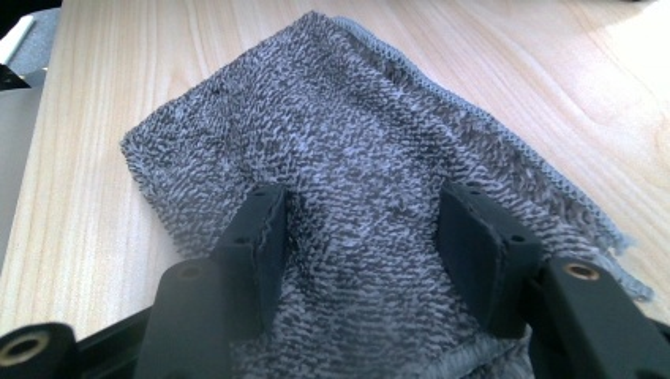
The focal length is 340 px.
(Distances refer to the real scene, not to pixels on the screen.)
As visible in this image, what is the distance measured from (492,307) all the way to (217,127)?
0.369 ft

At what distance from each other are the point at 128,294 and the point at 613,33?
0.229 m

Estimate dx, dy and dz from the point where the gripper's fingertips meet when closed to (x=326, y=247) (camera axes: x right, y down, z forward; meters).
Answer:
(-0.011, 0.009, -0.019)

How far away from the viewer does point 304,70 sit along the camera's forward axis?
15.2 cm

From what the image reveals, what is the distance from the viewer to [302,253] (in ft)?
0.313

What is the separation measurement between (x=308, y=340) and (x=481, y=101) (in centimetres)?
11.7

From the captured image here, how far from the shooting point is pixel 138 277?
0.407 ft

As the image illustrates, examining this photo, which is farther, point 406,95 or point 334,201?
point 406,95

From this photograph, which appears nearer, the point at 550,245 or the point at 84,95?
the point at 550,245

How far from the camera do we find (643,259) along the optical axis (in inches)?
4.08

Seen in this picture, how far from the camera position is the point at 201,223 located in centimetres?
10.6

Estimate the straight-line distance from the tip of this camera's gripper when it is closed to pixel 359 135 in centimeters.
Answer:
2.8

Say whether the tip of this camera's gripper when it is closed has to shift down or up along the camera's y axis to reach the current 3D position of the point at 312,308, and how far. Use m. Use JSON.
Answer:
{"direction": "down", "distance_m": 0.024}

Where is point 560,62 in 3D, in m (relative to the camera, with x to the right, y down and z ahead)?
(0.099, -0.056, 0.150)

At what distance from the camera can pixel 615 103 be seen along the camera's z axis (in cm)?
13.6

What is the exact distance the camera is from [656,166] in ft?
0.395

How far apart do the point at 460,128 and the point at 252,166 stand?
0.072 metres

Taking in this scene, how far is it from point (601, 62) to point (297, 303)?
0.162m

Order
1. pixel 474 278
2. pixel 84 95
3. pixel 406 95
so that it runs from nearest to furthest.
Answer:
pixel 474 278 < pixel 406 95 < pixel 84 95

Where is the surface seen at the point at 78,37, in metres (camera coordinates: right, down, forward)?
(-0.157, -0.093, 0.209)

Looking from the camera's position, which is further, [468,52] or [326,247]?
[468,52]

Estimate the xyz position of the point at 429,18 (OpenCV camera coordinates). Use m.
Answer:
(0.048, -0.088, 0.175)

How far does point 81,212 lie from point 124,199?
0.019 metres

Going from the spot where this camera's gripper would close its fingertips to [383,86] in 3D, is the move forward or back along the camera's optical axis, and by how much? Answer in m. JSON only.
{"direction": "forward", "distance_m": 0.024}

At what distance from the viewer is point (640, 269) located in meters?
0.100

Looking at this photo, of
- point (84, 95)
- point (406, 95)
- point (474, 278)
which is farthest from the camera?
point (84, 95)

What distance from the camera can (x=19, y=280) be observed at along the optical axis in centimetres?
12.9
